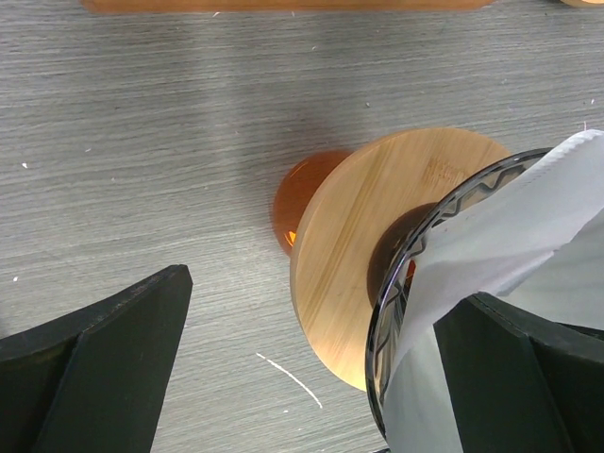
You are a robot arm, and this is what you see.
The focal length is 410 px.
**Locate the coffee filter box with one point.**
coffee filter box not found

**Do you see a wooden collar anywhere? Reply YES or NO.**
YES

